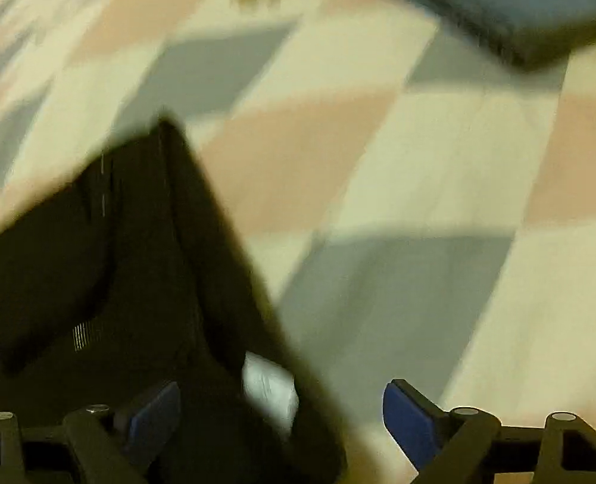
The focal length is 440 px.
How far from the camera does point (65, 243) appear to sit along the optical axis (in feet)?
1.08

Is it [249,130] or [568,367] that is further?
[249,130]

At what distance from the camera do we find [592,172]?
273 millimetres

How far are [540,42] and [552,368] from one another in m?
0.25

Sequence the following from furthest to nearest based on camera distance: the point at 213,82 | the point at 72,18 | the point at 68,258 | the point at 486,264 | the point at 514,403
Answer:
1. the point at 72,18
2. the point at 213,82
3. the point at 68,258
4. the point at 486,264
5. the point at 514,403

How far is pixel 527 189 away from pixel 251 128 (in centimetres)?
21.1

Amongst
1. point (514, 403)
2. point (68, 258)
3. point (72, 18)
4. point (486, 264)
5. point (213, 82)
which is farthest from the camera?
point (72, 18)

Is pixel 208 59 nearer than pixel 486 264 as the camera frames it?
No

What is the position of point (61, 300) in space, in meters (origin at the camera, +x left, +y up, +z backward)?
(0.176, -0.040, -0.300)

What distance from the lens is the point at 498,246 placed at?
26.7cm

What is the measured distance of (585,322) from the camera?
0.23 m

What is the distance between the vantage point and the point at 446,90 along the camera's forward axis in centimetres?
32.6

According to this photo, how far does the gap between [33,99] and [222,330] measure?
40.1 cm

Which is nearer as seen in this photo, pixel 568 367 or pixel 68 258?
pixel 568 367

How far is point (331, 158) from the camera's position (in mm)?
319

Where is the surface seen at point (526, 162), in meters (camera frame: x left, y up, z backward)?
(-0.162, 0.060, -0.288)

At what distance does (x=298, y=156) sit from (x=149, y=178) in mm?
116

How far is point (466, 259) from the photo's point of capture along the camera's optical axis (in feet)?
0.88

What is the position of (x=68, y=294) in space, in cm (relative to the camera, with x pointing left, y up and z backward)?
(16.9, -3.6, -30.1)

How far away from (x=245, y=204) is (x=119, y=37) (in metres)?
0.28

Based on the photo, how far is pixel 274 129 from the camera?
34.2 cm

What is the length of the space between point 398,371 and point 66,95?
0.43 metres

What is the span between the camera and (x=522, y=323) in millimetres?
241
